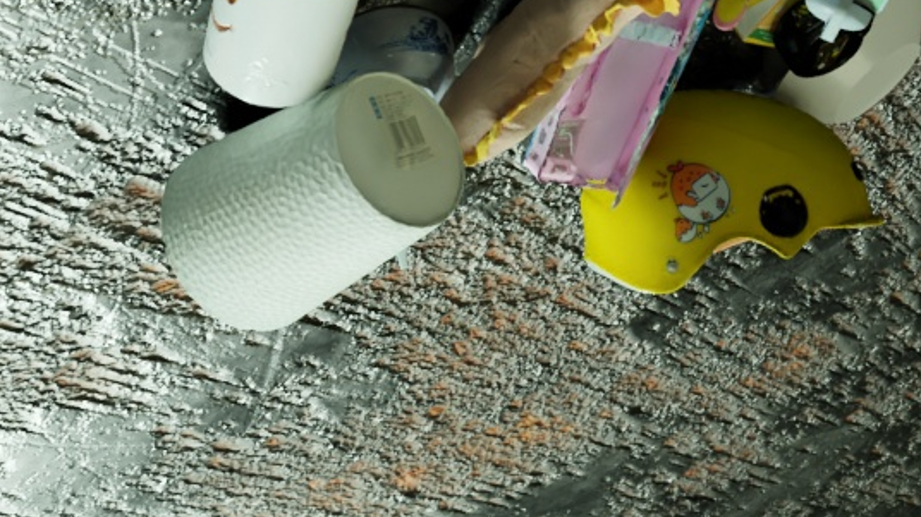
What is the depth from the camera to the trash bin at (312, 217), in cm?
101.1
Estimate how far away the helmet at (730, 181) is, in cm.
124.0
